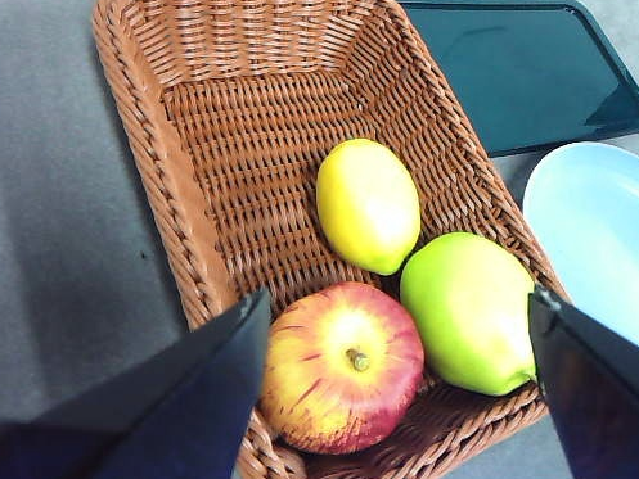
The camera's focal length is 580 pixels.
Input: Compared with the jaws, is the basket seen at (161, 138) on the left or the right?
Output: Left
Input: Align with the lemon: left or right?
Output: Left
Input: how far sideways is the yellow-green apple from the tool tip
Output: Right: 1.3in
